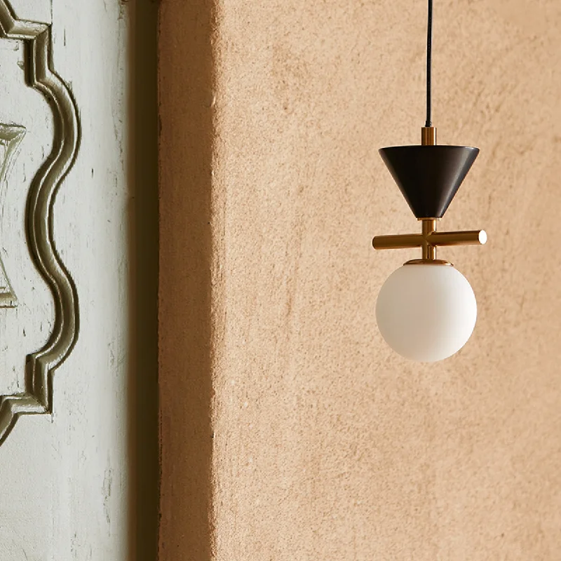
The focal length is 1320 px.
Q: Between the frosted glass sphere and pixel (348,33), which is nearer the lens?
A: The frosted glass sphere.
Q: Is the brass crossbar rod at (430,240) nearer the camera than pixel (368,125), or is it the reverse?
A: The brass crossbar rod at (430,240).
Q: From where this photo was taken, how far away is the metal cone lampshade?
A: 1.6 m.
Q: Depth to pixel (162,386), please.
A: 2.0 m.
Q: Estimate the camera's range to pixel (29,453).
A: 1.8 m.
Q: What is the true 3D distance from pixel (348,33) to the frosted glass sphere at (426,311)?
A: 0.6 m.
